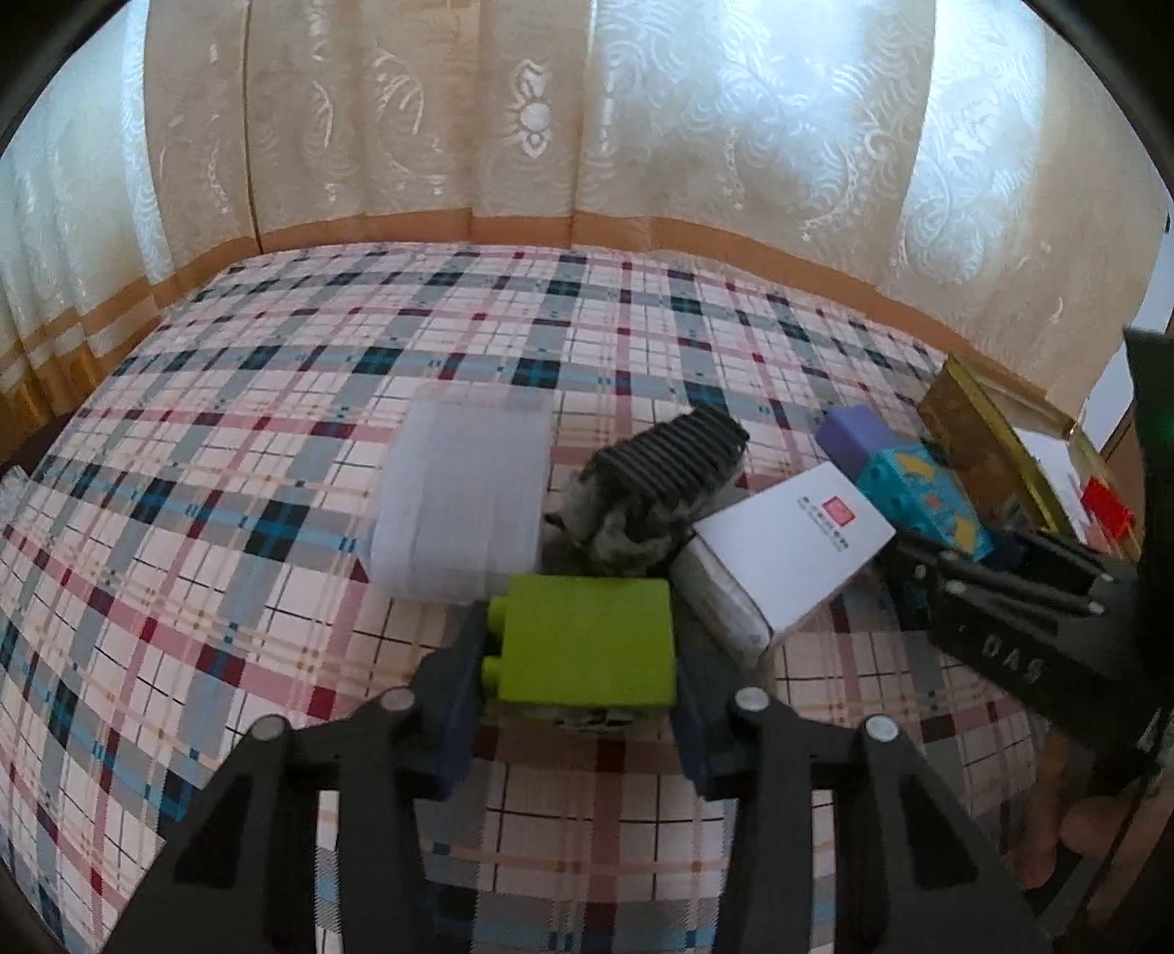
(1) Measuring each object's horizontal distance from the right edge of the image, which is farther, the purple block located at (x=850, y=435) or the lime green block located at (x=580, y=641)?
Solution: the lime green block
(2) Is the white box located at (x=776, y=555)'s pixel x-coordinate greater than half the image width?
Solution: yes
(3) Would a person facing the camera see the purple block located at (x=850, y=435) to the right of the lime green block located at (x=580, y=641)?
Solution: no
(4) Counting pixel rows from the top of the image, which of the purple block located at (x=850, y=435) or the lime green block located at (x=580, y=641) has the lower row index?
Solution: the purple block
